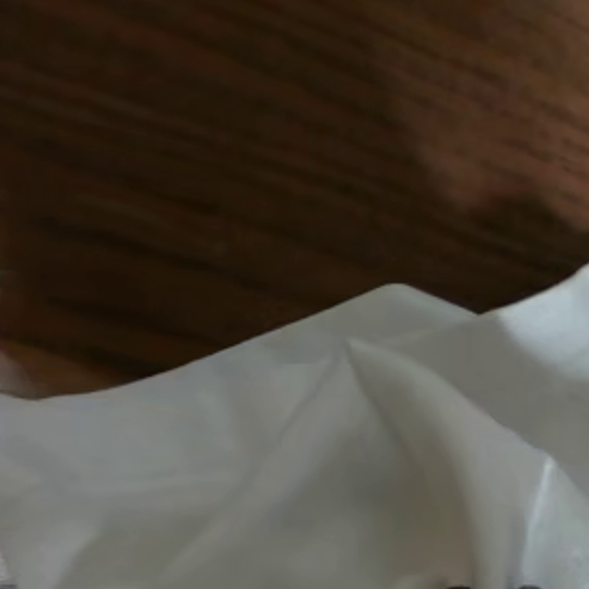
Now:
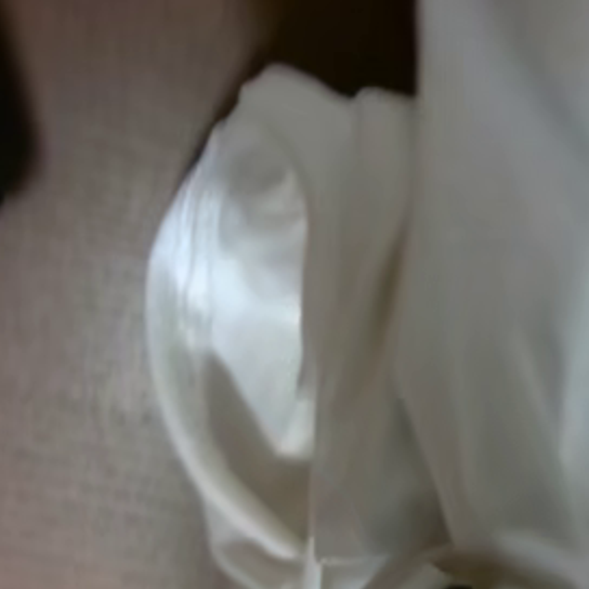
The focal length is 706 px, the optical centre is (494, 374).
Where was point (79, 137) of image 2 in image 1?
out of view
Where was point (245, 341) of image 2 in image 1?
out of view
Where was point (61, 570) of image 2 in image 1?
out of view
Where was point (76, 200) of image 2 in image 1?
out of view
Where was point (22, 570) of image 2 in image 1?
out of view
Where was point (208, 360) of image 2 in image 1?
out of view
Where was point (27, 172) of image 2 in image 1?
out of view
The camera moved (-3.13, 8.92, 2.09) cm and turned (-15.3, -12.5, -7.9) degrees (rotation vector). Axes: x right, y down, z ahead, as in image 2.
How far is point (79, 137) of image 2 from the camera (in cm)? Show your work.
Same point in image 1: out of view, so can't triangulate
Depth ≈ 13.5 cm
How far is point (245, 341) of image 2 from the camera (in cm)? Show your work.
Same point in image 1: out of view, so can't triangulate
Depth ≈ 14.6 cm
